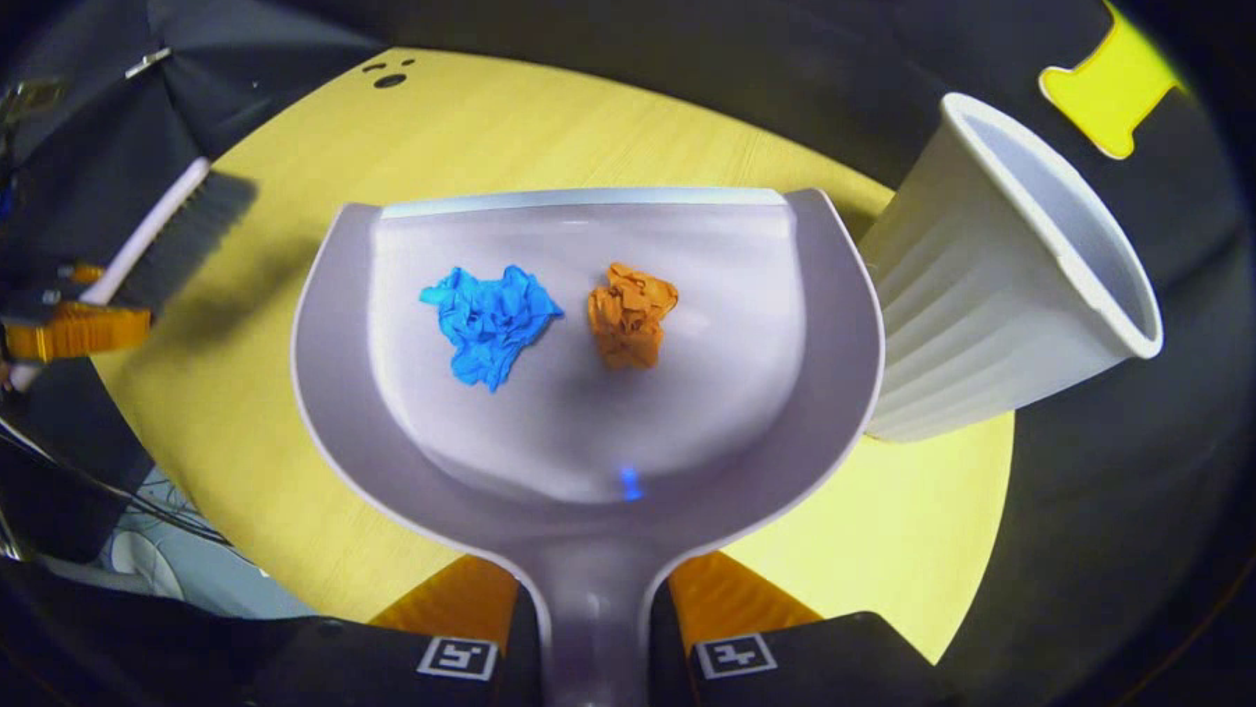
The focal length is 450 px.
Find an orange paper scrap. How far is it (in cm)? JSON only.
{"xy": [630, 313], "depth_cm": 16.1}
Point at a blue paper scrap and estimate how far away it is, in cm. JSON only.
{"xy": [488, 321], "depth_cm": 16.2}
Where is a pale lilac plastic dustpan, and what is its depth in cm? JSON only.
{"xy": [588, 379], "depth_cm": 15.6}
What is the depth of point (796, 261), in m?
0.16
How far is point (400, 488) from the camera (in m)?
0.12
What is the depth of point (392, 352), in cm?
16.0
